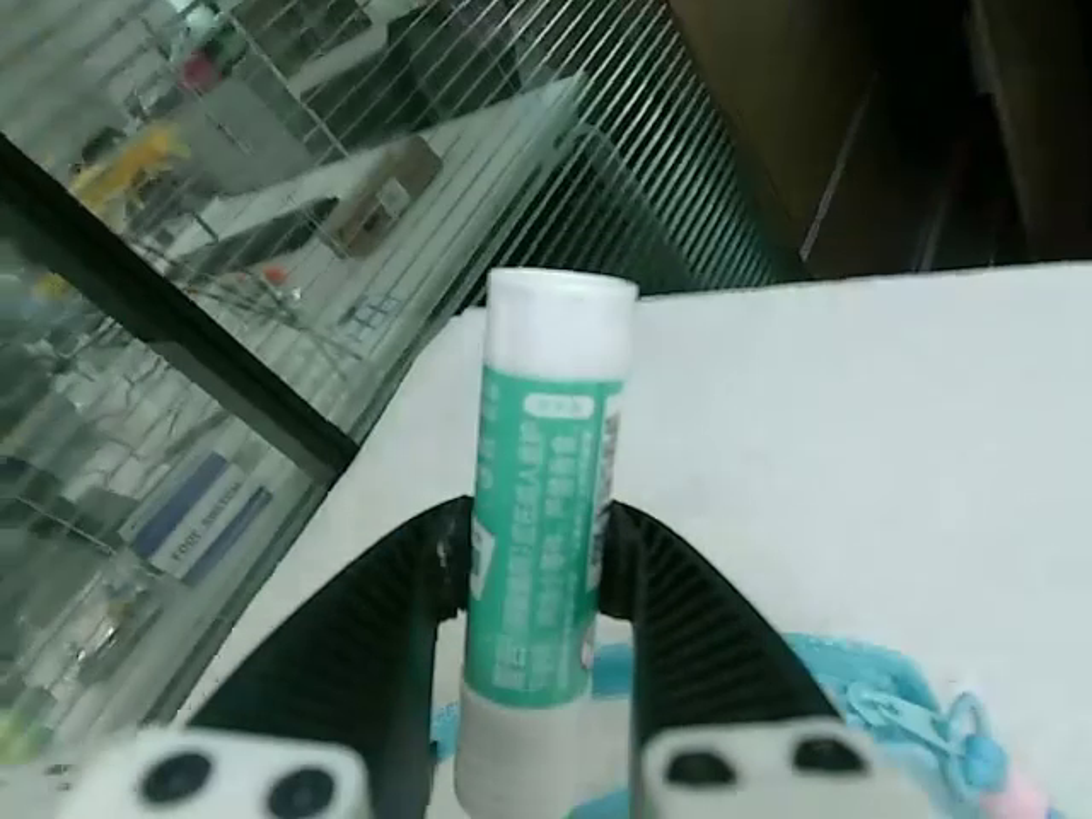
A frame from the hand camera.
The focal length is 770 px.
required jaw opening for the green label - 2 cm
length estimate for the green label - 6 cm
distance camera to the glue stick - 12 cm
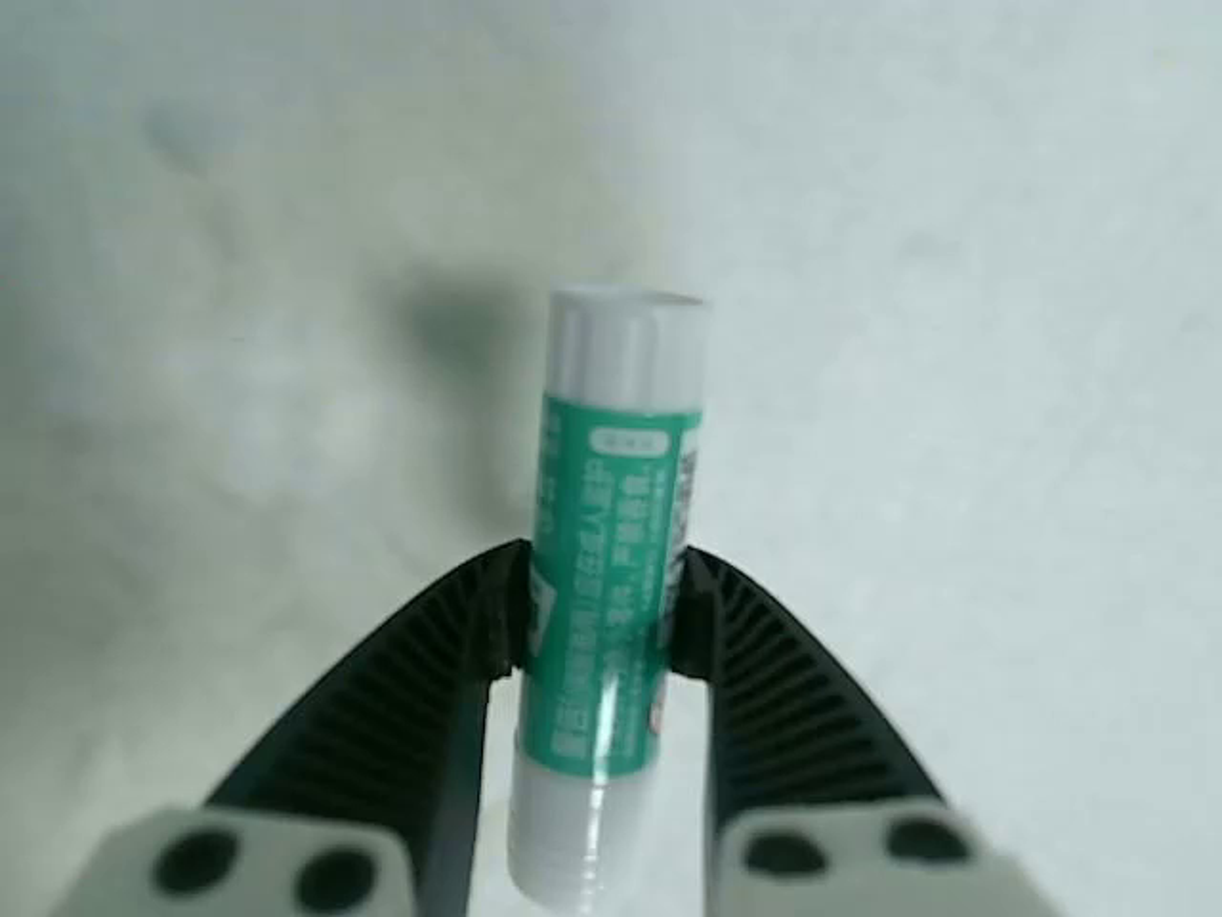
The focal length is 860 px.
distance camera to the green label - 12 cm
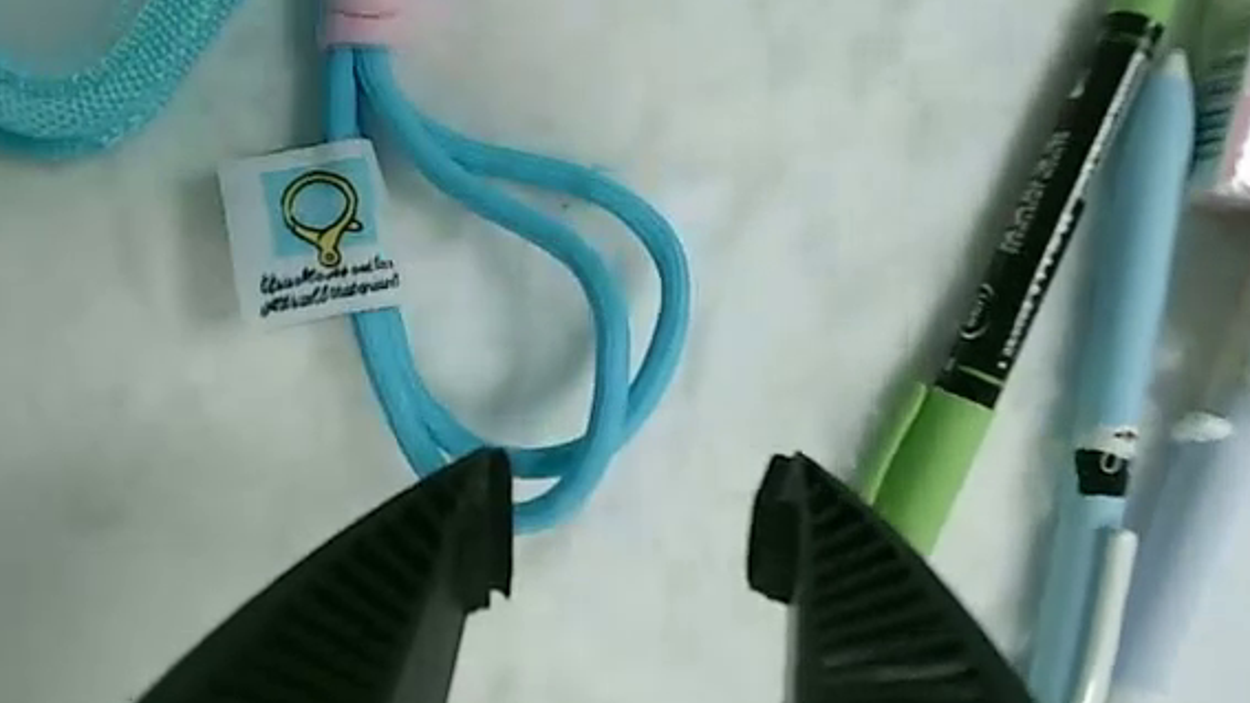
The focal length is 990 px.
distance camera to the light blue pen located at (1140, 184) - 19 cm
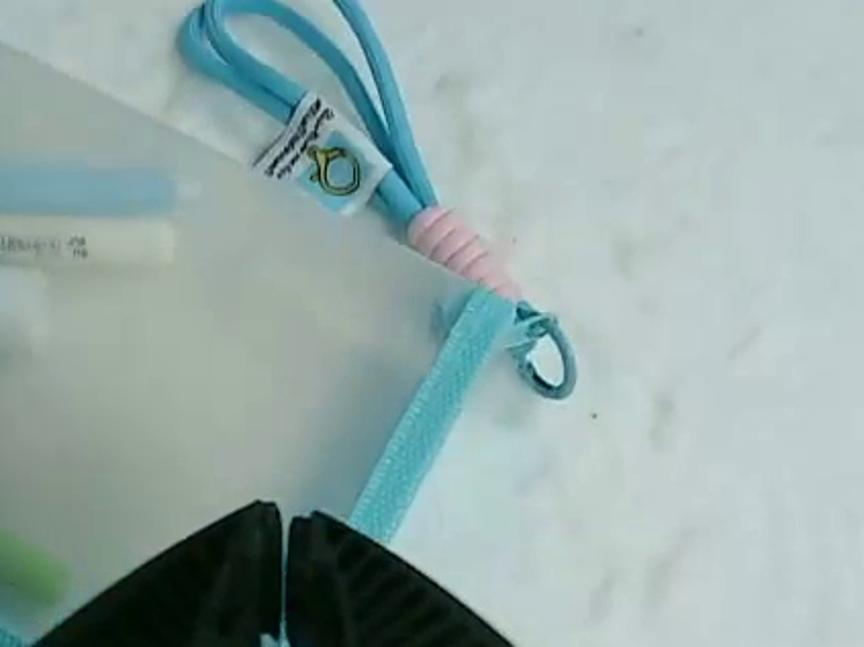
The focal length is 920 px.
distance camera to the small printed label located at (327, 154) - 25 cm
